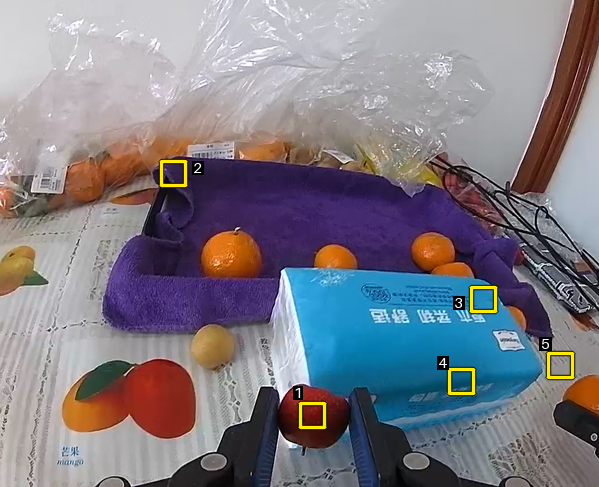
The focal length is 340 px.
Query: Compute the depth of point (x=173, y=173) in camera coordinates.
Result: Depth: 12.6 inches.
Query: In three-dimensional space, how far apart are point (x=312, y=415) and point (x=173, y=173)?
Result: My estimate is 11.2 inches.
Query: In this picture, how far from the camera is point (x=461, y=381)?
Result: It's about 5.7 inches away.
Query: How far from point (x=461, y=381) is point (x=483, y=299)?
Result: About 2.9 inches.
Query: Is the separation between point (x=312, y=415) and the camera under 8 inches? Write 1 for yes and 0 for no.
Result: 1
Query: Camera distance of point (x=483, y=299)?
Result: Somewhere near 7.7 inches.
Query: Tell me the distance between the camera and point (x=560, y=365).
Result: Looks like 9.6 inches.
